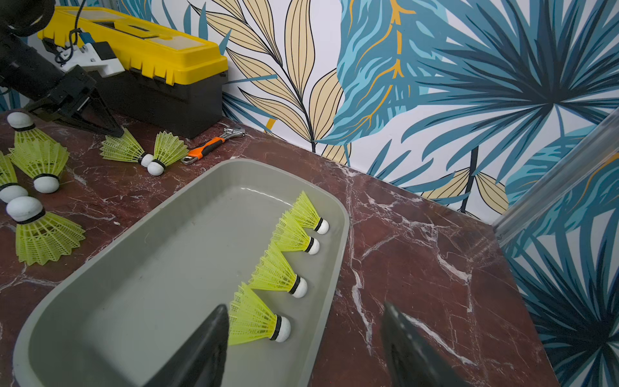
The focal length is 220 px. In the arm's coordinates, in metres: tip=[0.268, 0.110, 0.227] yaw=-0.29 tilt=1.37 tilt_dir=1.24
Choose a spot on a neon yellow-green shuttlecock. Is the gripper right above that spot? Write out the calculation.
Neon yellow-green shuttlecock: at (291, 238)
Spot straight below the gripper: below the picture
Gap right in the picture ~ 0.012 m
Gap up in the picture ~ 0.178 m
Picture right, in the arm's axes = (cos(yaw), sin(yaw)) = (cos(-0.29), sin(-0.29)) = (0.958, -0.286)
Picture up, in the arm's axes = (-sin(yaw), cos(yaw)) = (0.286, 0.958)
Move = gap right * picture right + gap up * picture up = 0.012 * (0.958, -0.286) + 0.178 * (0.286, 0.958) = (0.062, 0.167) m
Goal = tip + move = (0.268, 0.110) + (0.062, 0.167) = (0.330, 0.277) m
Distance to move = sqrt(0.062**2 + 0.167**2) = 0.178 m
Lined up (within 0.02 m)? 0.178 >= 0.02, so no
